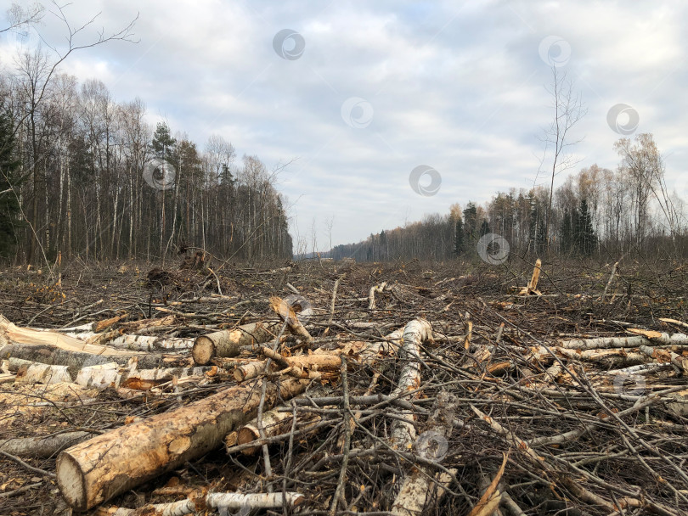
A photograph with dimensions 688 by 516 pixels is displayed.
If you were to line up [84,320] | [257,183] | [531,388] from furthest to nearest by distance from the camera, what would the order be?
[257,183] > [84,320] > [531,388]

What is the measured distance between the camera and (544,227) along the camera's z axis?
45.0m

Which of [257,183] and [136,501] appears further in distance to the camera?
[257,183]

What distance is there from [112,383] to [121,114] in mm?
32900

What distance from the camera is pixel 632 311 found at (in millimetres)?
5930

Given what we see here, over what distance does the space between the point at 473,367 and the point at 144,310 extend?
19.5ft

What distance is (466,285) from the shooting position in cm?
997

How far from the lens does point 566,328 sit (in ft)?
18.1

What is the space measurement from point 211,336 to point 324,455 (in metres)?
1.76

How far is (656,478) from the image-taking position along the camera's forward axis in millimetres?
2070

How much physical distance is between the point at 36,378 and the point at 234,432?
10.4 ft

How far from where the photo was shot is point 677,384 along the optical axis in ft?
11.7

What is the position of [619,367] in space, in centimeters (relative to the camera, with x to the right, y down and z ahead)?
(316, 126, 422)

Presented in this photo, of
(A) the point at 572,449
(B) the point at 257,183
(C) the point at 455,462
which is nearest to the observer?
(C) the point at 455,462

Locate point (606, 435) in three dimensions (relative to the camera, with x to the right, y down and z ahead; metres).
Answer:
(1.85, 1.26, 2.61)

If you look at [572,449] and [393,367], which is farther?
[393,367]

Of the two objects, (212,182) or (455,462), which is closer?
(455,462)

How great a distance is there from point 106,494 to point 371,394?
1869mm

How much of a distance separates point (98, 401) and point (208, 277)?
5.48 meters

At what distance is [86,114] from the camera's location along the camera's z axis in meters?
28.1

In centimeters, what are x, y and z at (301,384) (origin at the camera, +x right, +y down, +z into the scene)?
(-37, 110, 318)

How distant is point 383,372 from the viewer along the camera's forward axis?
11.5ft

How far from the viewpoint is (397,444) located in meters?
2.27
